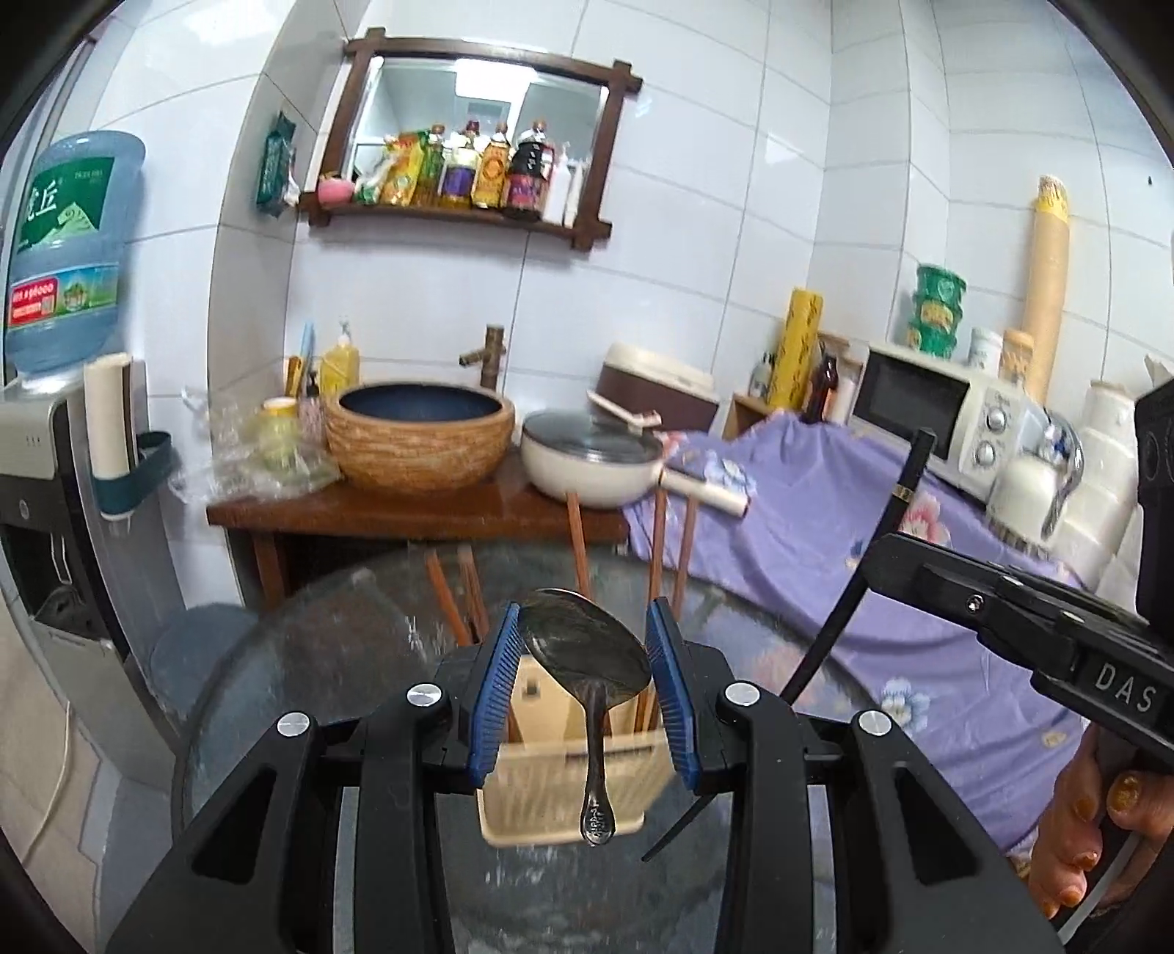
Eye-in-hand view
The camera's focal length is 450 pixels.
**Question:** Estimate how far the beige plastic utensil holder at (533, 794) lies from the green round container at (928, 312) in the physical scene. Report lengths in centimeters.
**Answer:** 119.2 centimetres.

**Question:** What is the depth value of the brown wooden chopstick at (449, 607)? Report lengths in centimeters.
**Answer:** 23.5 centimetres.

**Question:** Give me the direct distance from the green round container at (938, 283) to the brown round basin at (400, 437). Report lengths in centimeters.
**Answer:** 122.0 centimetres.

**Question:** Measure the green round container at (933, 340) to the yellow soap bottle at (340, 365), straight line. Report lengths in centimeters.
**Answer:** 140.7 centimetres.

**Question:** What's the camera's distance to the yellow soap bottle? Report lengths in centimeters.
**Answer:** 90.7 centimetres.

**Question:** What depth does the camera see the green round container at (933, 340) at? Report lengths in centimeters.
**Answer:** 79.0 centimetres.

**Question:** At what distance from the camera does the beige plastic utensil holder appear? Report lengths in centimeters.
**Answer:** 23.3 centimetres.

